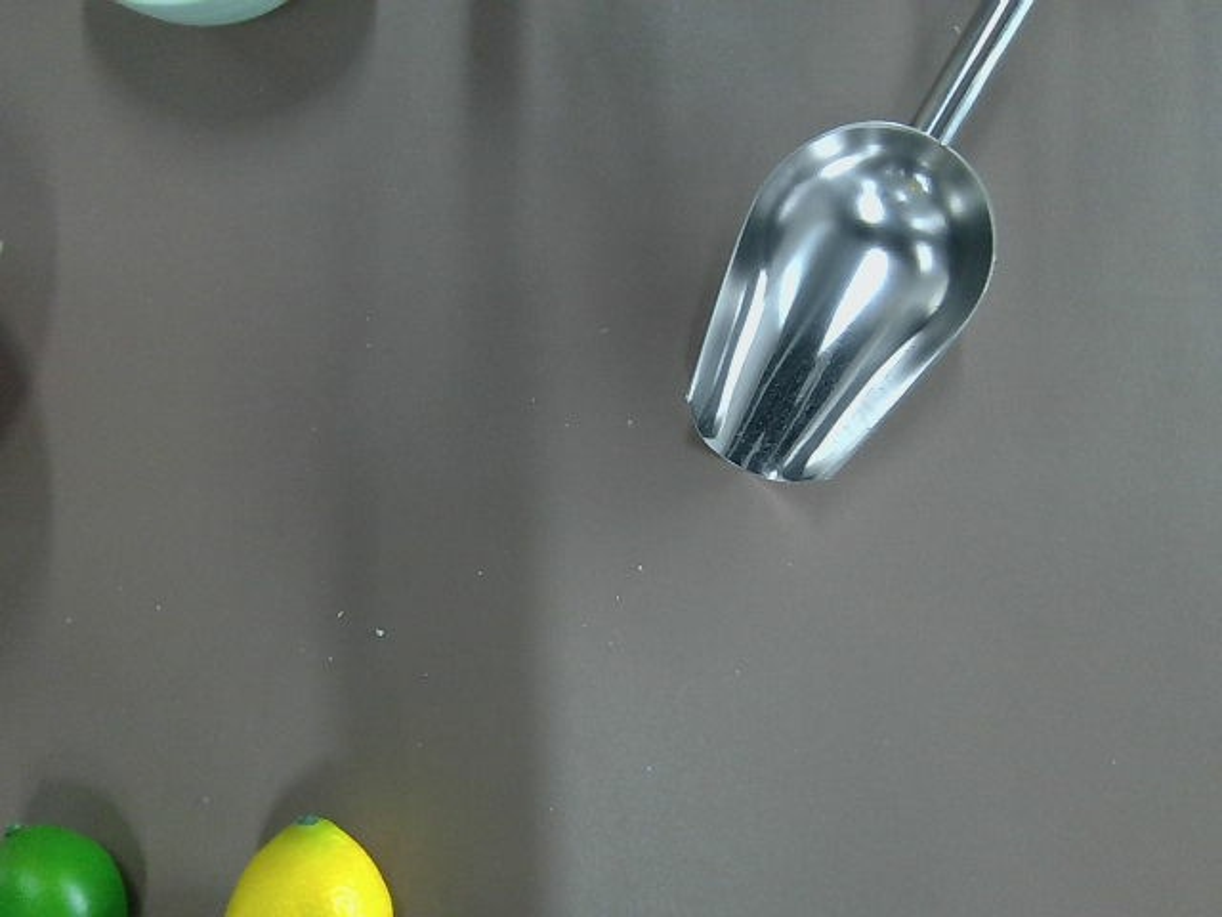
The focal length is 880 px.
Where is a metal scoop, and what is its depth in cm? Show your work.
Location: (860, 272)
Opposite edges: (772, 176), (985, 282)
Span in the image = √((985 − 772)² + (282 − 176)²) = 238 px
Real span ≈ 9.4 cm
Distance from the camera = focal length × real span ÷ span in the image = 880 × 9.4 ÷ 238 = 34.8 cm
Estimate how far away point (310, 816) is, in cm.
39.1
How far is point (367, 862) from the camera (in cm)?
36.5
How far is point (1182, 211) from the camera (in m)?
0.383
